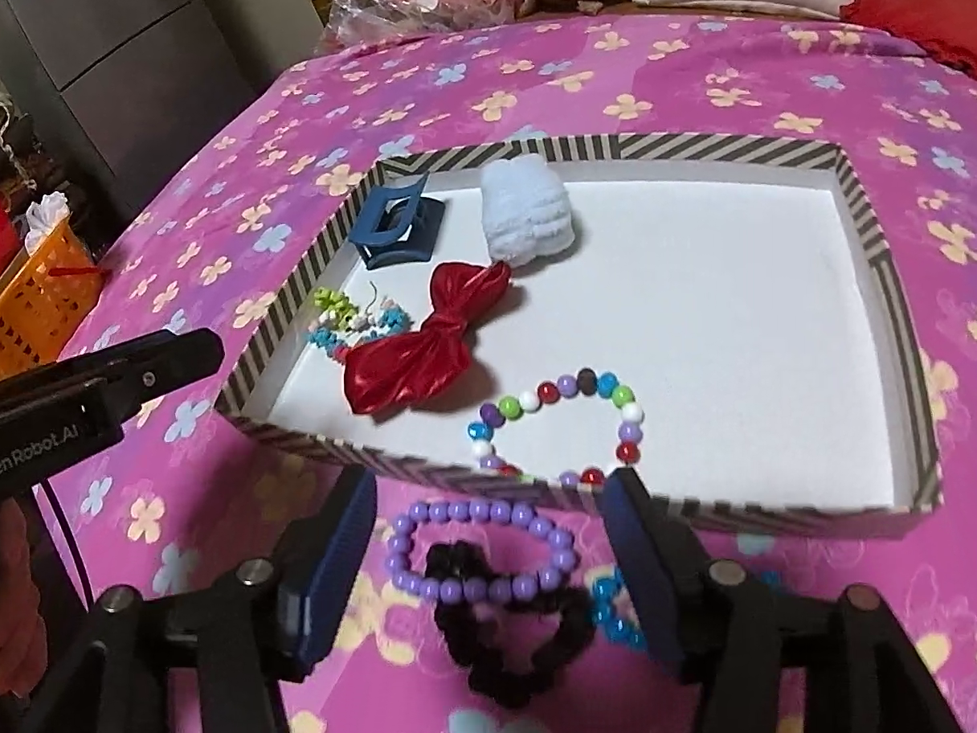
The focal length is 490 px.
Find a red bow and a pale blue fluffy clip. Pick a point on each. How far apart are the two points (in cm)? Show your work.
Red bow: pixel (427, 350), depth: about 23.6 cm
Pale blue fluffy clip: pixel (528, 217), depth: about 25.1 cm
Offset in the image plane: about 8.6 cm
Depth offset = 25.1 - 23.6 = 1.5 cm
Distance = sqrt(offset in the image plane^2 + depth offset^2) = sqrt(8.6^2 + 1.5^2) = 8.7 cm
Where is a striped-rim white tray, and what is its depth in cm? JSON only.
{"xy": [901, 313], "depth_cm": 15.3}
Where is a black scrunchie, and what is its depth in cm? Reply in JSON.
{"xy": [516, 636], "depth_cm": 16.1}
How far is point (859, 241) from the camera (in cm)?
20.2
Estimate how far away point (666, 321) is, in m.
0.227
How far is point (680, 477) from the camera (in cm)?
18.0
